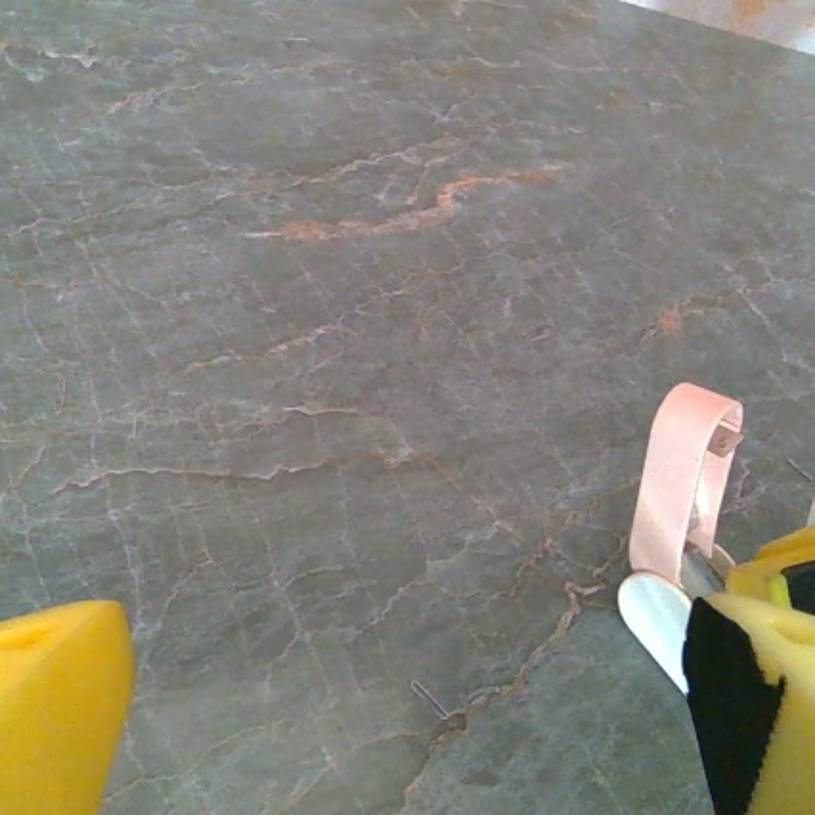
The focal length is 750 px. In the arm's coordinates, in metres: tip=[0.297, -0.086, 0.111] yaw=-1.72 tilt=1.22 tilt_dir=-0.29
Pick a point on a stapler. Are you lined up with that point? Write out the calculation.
Stapler: pixel (689, 481)
Going straight down, the gripper lands at: (248, 811)
Gap right in the picture ≈ 0.100 m
Gap up in the picture ≈ 0.075 m
Picture right, in the arm's axes = (cos(yaw), sin(yaw)) = (cos(-1.72), sin(-1.72)) = (-0.149, -0.989)
Picture up, in the arm's axes = (-sin(yaw), cos(yaw)) = (0.989, -0.149)
Move = gap right × picture right + gap up × picture up = 0.100 × (-0.149, -0.989) + 0.075 × (0.989, -0.149) = (0.059, -0.110) m
New position = tip + move = (0.297, -0.086) + (0.059, -0.110) = (0.356, -0.196) m
Distance to move = √(0.059² + (-0.110)²) = 0.125 m
Lined up (within 0.02 m)? 0.125 ≥ 0.02, so no
